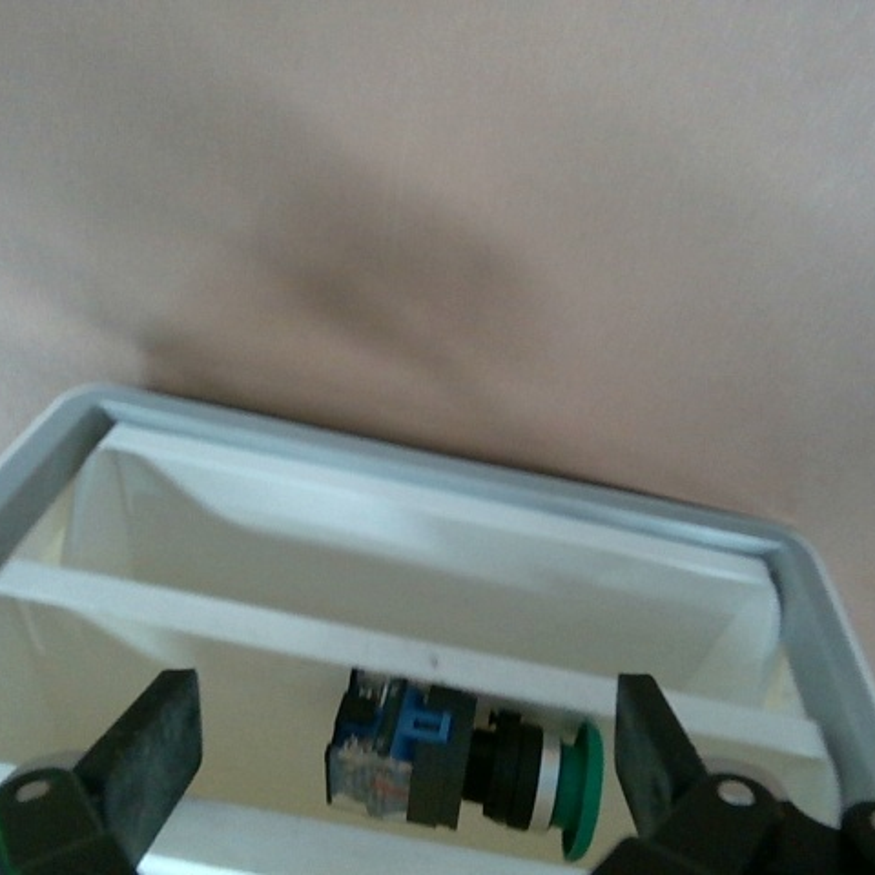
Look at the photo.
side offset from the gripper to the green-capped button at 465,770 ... Right 14 millimeters
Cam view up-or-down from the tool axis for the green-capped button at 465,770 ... Down
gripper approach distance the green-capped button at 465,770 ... 31 millimeters
